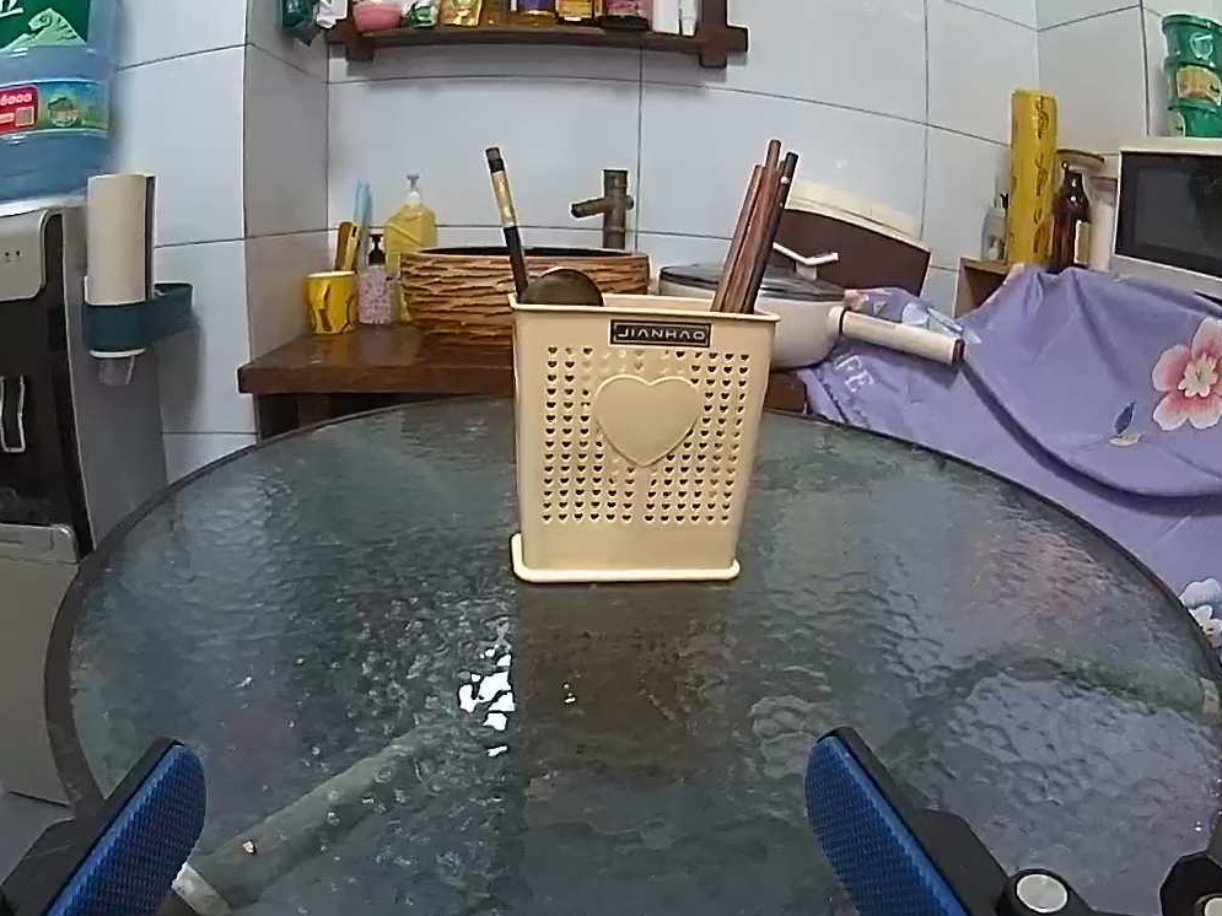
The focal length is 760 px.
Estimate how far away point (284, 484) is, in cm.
57.3
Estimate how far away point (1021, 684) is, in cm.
32.8
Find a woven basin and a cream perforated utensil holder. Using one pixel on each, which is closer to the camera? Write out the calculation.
Woven basin: pixel (458, 295), depth ≈ 99.7 cm
Cream perforated utensil holder: pixel (641, 459), depth ≈ 39.7 cm
Comparison: 39.7 < 99.7
Closer to the camera: cream perforated utensil holder
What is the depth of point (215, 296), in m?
1.023
